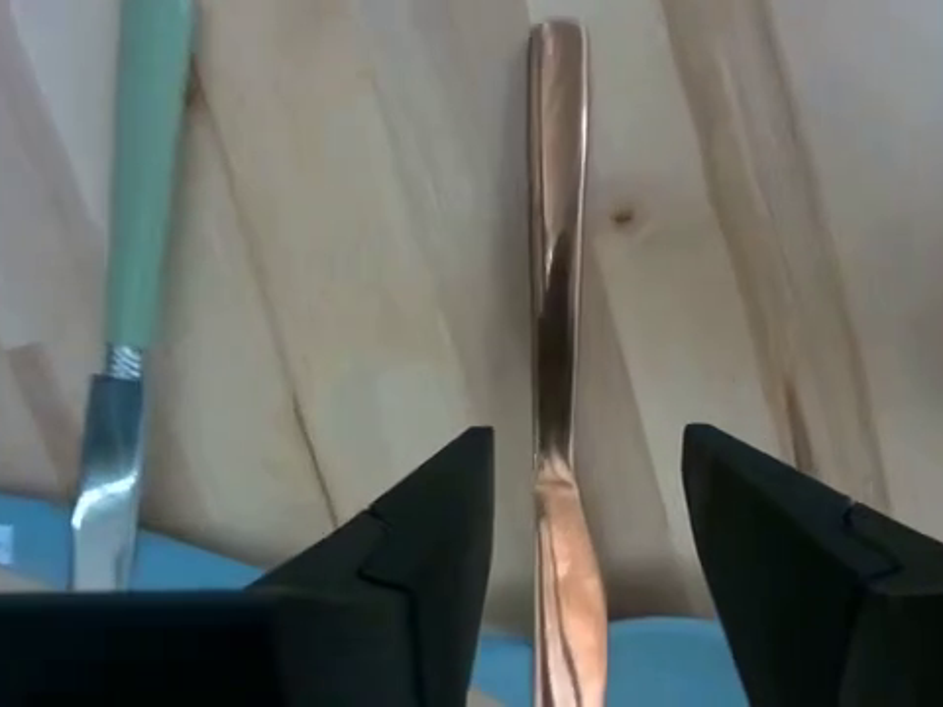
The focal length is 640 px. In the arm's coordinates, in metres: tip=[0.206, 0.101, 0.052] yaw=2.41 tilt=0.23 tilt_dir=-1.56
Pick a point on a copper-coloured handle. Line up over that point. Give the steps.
Copper-coloured handle: at (554, 295)
Going straight down, the gripper lands at: (618, 376)
Gap right in the image ≈ -0.017 m
Gap up in the image ≈ 0.021 m
Image right, in the arm's axes = (cos(yaw), sin(yaw)) = (cos(2.41), sin(2.41)) = (-0.744, 0.668)
Image up, in the arm's axes = (-sin(yaw), cos(yaw)) = (-0.668, -0.744)
Move = gap right × image right + gap up × image up = -0.017 × (-0.744, 0.668) + 0.021 × (-0.668, -0.744) = (-0.001, -0.027) m
New position = tip + move = (0.206, 0.101) + (-0.001, -0.027) = (0.205, 0.074) m
Length of the move = √((-0.001)² + (-0.027)²) = 0.027 m
Lined up before the move (within 0.02 m)? 0.027 ≥ 0.02, so no
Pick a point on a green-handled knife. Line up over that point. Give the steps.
Green-handled knife: at (128, 256)
Going straight down, the gripper lands at: (618, 376)
Gap right in the image ≈ -0.131 m
Gap up in the image ≈ 0.032 m
Image right, in the arm's axes = (cos(yaw), sin(yaw)) = (cos(2.41), sin(2.41)) = (-0.744, 0.668)
Image up, in the arm's axes = (-sin(yaw), cos(yaw)) = (-0.668, -0.744)
Move = gap right × image right + gap up × image up = -0.131 × (-0.744, 0.668) + 0.032 × (-0.668, -0.744) = (0.076, -0.111) m
New position = tip + move = (0.206, 0.101) + (0.076, -0.111) = (0.282, -0.010) m
Length of the move = √(0.076² + (-0.111)²) = 0.135 m
Lined up before the move (within 0.02 m)? 0.135 ≥ 0.02, so no
